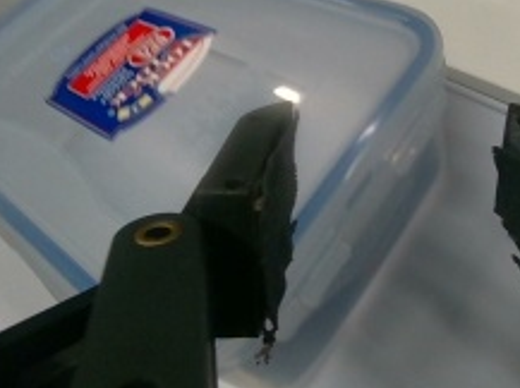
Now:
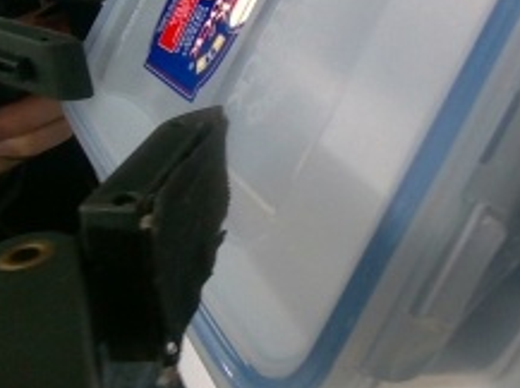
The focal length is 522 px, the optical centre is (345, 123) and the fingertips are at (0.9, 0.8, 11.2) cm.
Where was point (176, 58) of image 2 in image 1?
[91, 103]
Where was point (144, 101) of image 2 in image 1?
[47, 133]
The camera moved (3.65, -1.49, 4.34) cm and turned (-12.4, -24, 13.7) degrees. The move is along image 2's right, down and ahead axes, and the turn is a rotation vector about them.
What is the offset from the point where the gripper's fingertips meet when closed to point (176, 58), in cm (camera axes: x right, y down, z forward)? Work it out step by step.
In image 1: (91, 103)
Lens distortion: small
With the camera's turn undone = (91, 103) rotated by (12.4, 24, -13.7) degrees = (313, 26)
Disparity in x = 313 - 176 = 137 px
Pixels from centre = 313 - 345 = -32 px
Depth = (focal length * move right - pixels from centre * move ahead) / disparity = (522 * 3.65 - (-32) * 4.34) / 137 = (1905.3 - (-138.88)) / 137 = 2044.18 / 137 = 14.9 cm
Right of the camera = (x - centre x) * depth / focal length = (176 - 345) * 14.9 / 522 = -4.8 cm
Down from the camera = (y - centre y) * depth / focal length = (58 - 123) * 14.9 / 522 = -1.9 cm
Offset = (right, down, depth) - fingertips = (-4.8, -1.9, 14.9) - (0.9, 0.8, 11.2) = (-5.7, -2.7, 3.7) cm
Between the fingers? no
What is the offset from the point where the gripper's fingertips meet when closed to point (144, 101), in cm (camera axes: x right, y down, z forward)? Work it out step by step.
In image 1: (47, 133)
Lens distortion: small
With the camera's turn undone = (47, 133) rotated by (12.4, 24, -13.7) degrees = (287, 62)
Disparity in x = 287 - 144 = 143 px
Pixels from centre = 287 - 345 = -58 px
Depth = (focal length * move right - pixels from centre * move ahead) / disparity = (522 * 3.65 - (-58) * 4.34) / 143 = (1905.3 - (-251.72)) / 143 = 2157.02 / 143 = 15.1 cm
Right of the camera = (x - centre x) * depth / focal length = (144 - 345) * 15.1 / 522 = -5.8 cm
Down from the camera = (y - centre y) * depth / focal length = (101 - 123) * 15.1 / 522 = -0.6 cm
Offset = (right, down, depth) - fingertips = (-5.8, -0.6, 15.1) - (0.9, 0.8, 11.2) = (-6.7, -1.4, 3.9) cm
Between the fingers? no
